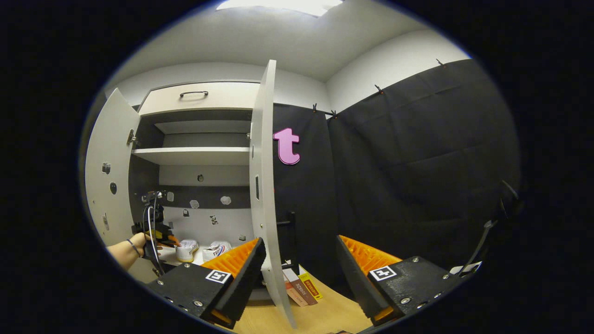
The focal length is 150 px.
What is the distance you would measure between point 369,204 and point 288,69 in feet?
7.522

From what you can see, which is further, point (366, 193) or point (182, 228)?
point (366, 193)

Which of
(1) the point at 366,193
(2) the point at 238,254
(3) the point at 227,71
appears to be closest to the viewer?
(2) the point at 238,254

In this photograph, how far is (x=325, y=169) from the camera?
991mm

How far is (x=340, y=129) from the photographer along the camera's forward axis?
3.475ft

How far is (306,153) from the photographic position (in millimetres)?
959

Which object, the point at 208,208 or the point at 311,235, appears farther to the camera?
the point at 311,235

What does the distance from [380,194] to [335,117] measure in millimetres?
773

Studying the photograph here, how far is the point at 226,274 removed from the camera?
6.2cm

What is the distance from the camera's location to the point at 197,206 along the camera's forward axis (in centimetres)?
55.4

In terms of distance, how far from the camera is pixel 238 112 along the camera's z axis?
1.408 feet

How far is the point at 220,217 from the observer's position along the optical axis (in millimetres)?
599

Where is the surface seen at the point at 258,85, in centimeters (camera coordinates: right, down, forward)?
(-14.3, -34.9, 44.0)

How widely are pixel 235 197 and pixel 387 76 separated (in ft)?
6.183

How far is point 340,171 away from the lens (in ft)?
3.331

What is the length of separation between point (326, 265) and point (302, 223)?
0.447 meters

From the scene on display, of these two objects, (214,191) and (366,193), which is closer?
(214,191)

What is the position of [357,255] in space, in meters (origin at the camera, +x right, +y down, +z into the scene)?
(0.049, 0.079, 0.096)

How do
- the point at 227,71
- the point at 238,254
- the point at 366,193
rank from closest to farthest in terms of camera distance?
the point at 238,254 → the point at 366,193 → the point at 227,71

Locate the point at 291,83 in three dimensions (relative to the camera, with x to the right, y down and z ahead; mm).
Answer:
(-87, -1409, 1767)

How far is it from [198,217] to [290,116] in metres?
0.913

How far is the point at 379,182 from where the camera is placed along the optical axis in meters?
0.752

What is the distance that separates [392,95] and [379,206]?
78.2cm
